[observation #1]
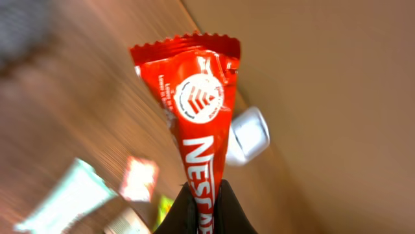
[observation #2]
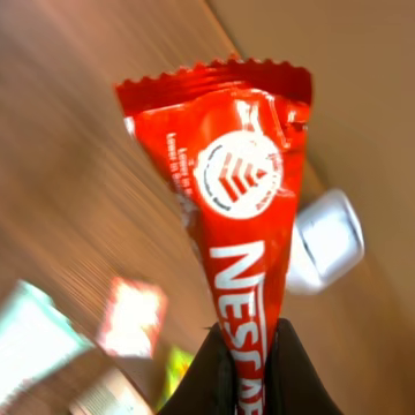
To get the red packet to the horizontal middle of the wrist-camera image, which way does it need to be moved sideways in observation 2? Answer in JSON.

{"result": "right"}

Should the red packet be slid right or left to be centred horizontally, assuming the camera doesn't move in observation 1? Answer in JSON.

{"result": "right"}

